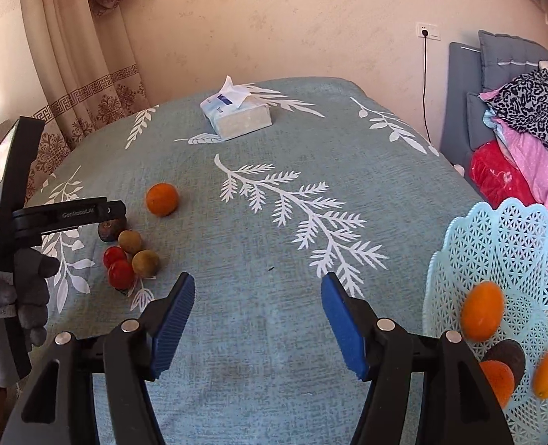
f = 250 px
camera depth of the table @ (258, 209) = 259 millimeters
